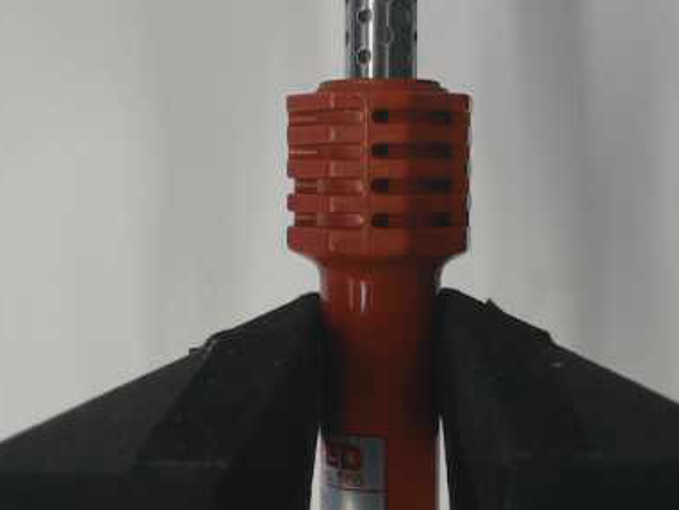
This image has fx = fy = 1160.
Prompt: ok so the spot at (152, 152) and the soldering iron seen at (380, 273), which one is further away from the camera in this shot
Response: The spot at (152, 152)

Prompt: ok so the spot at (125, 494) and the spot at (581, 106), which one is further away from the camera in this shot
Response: The spot at (581, 106)

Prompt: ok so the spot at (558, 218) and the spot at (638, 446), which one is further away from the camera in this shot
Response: The spot at (558, 218)

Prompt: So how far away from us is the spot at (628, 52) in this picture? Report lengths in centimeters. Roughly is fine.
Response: Roughly 21 centimetres

